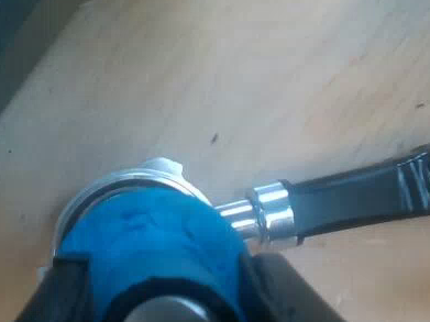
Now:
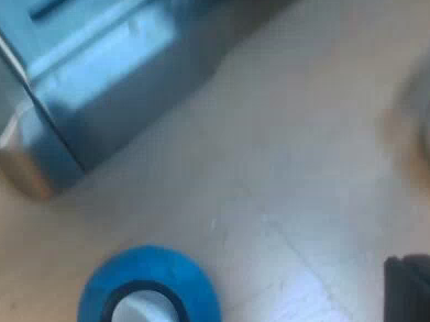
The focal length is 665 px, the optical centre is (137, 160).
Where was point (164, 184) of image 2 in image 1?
out of view
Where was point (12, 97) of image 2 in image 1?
out of view
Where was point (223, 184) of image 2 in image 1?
out of view
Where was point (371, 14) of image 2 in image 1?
out of view
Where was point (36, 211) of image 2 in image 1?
out of view
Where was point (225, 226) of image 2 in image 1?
out of view
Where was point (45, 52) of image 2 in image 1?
out of view
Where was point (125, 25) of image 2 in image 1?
out of view
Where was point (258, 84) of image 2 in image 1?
out of view
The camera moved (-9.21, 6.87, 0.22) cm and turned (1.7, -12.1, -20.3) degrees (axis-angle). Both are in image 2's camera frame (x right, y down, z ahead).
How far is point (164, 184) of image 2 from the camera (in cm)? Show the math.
Match in image 1: out of view, so can't triangulate
Depth ≈ 24.9 cm
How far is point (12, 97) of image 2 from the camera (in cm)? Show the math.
Match in image 1: out of view, so can't triangulate
Depth ≈ 20.0 cm
